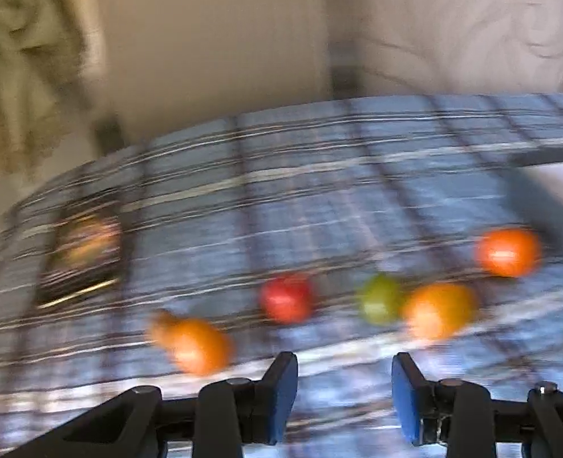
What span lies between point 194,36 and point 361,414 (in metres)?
0.498

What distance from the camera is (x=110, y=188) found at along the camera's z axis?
44.1 cm

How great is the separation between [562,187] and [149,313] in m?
0.354

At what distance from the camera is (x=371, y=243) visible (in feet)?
0.995

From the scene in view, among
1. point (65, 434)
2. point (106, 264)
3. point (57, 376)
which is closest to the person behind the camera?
point (65, 434)

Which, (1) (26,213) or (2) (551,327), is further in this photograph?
(1) (26,213)

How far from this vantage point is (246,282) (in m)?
0.292

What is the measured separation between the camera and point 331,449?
0.180 m

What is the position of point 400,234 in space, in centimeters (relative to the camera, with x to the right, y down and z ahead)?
(8.8, 0.4, 30.7)

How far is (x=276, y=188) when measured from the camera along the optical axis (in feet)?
1.276

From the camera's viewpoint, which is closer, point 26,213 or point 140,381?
point 140,381

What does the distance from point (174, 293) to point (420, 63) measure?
1.735ft

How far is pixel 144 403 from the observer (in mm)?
87

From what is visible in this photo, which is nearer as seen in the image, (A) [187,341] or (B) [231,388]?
(B) [231,388]

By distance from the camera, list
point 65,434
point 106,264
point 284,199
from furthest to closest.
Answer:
1. point 284,199
2. point 106,264
3. point 65,434

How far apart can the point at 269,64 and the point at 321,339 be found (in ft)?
1.385

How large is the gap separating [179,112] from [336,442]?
1.638 feet

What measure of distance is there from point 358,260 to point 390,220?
2.07 inches

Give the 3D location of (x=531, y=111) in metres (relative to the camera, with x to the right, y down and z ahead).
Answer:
(0.316, -0.160, 0.469)

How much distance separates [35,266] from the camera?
0.351 metres

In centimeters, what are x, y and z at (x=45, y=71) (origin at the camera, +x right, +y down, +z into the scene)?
(-30.8, -20.4, 46.1)

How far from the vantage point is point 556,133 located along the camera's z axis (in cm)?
42.6

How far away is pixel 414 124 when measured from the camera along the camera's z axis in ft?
1.491
